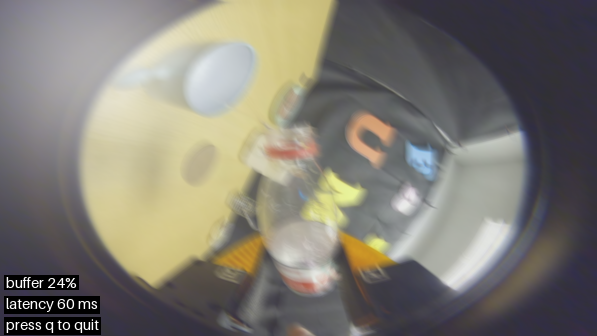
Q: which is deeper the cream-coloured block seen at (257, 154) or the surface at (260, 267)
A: cream-coloured block seen at (257, 154)
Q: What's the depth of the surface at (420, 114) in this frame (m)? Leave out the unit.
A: 0.868
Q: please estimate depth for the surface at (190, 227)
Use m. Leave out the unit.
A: 0.384
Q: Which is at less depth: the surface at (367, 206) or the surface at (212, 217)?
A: surface at (212, 217)
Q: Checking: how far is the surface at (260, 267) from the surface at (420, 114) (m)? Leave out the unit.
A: 1.406
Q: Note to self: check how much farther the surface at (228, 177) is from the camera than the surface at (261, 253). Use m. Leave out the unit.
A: 0.409
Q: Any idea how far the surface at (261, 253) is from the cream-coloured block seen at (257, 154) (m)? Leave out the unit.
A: 0.391
